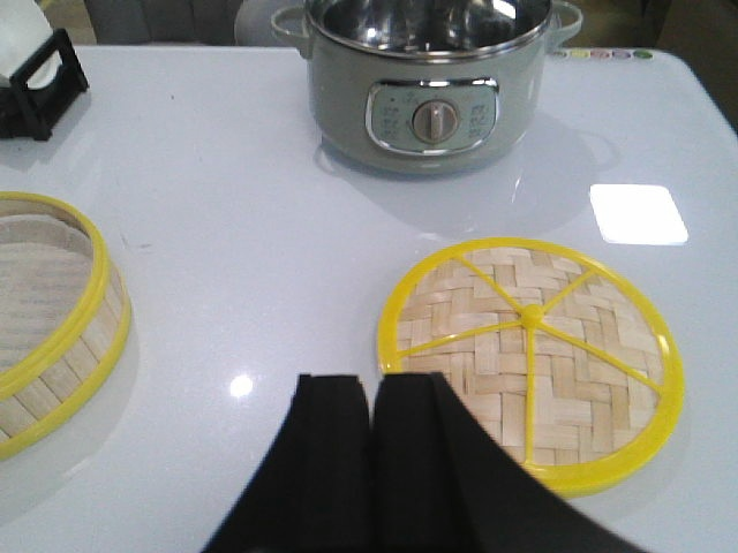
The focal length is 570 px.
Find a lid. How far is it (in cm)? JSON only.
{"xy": [557, 354], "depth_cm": 39.6}
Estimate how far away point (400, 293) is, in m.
0.458
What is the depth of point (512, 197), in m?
0.568
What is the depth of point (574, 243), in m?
0.523
